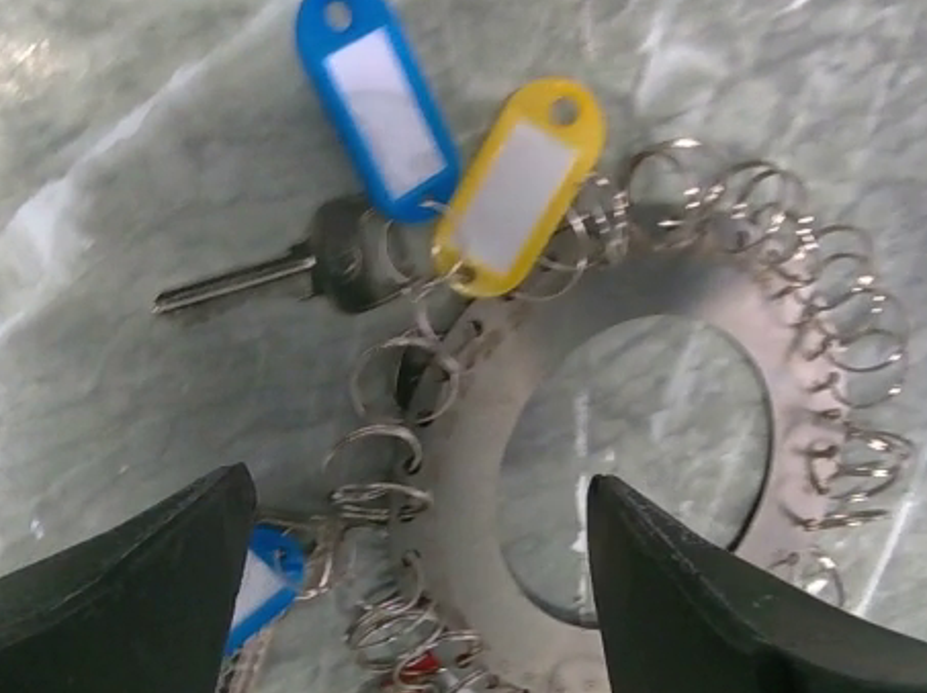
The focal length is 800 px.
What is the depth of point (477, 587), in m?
0.20
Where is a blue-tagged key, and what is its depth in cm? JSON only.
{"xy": [357, 58], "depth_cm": 15.3}
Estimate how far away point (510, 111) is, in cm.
16.6
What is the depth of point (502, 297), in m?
0.18
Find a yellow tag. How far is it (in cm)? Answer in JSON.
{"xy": [543, 146], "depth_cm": 16.7}
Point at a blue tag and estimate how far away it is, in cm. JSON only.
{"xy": [275, 561], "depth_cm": 17.7}
